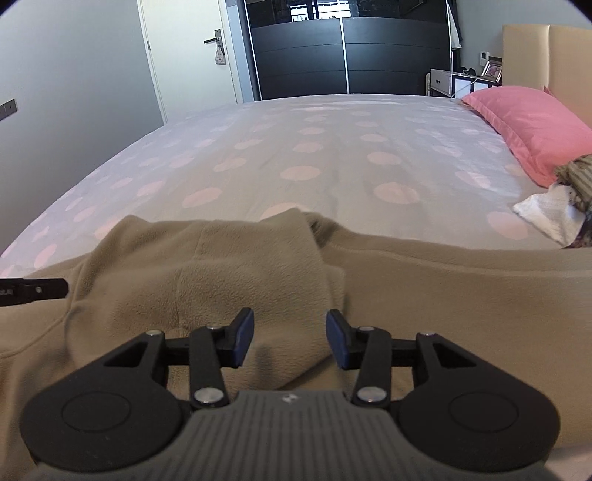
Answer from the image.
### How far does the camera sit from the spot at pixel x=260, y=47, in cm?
Roughly 179.0 centimeters.

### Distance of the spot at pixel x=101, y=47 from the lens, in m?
Close to 1.302 meters.

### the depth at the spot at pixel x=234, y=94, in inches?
About 80.8 inches from the camera.

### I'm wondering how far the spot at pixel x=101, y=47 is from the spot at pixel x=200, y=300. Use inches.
My estimate is 92.0 inches.

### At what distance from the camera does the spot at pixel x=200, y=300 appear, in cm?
About 20.9 centimeters.

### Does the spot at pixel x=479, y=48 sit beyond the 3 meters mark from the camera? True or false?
false

